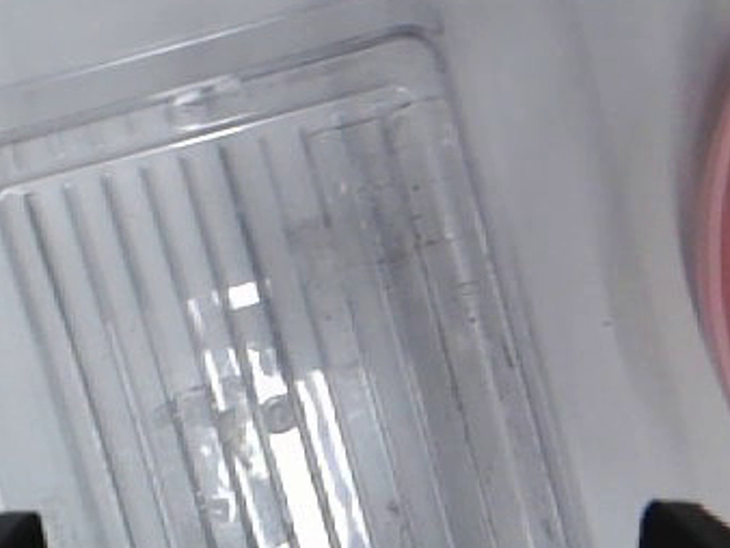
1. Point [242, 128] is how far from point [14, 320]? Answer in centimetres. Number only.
8.2
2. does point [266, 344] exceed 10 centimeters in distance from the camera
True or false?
true
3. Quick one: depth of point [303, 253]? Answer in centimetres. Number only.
28.9
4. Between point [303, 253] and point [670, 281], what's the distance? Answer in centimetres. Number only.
9.9
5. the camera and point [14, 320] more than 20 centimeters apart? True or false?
true
